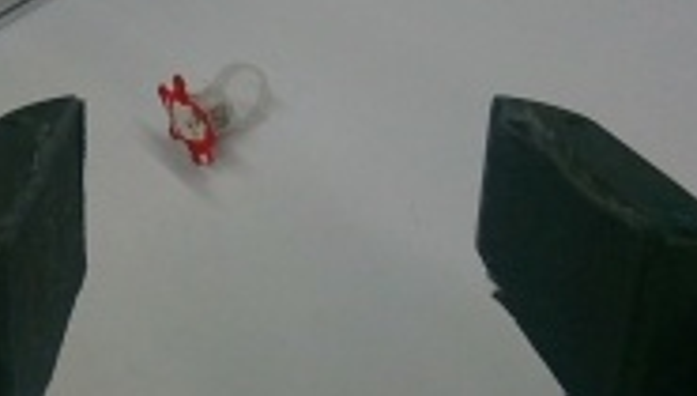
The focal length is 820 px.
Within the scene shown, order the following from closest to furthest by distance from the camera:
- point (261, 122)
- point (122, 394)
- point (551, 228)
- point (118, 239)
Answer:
1. point (551, 228)
2. point (122, 394)
3. point (118, 239)
4. point (261, 122)

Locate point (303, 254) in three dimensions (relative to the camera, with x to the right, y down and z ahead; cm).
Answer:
(-1.3, 1.5, 22.6)

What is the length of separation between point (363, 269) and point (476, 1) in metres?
0.119

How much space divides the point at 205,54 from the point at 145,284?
0.090 m

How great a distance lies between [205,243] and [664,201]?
0.524 ft

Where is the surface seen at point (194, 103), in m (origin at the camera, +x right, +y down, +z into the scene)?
(-0.046, -0.028, 0.238)

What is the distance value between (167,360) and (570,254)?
141mm

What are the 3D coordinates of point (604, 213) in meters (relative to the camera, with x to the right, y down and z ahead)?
(0.023, 0.001, 0.080)

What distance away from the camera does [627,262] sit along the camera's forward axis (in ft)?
0.254

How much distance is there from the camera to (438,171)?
24.7 cm

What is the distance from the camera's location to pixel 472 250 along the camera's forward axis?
0.761ft

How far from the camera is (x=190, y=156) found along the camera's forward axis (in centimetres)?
24.4

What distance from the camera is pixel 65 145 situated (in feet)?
0.277

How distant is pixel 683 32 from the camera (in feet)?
0.955

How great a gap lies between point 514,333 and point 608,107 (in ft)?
0.289

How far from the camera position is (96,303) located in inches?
8.34

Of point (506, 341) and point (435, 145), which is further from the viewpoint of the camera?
point (435, 145)

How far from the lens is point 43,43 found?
27.0cm

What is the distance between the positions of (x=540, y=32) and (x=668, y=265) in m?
0.224

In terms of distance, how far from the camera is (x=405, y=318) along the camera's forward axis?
0.714 ft

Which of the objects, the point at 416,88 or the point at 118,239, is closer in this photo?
the point at 118,239

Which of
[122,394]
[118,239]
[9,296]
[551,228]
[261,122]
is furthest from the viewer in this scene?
[261,122]

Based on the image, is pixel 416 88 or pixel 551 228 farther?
pixel 416 88
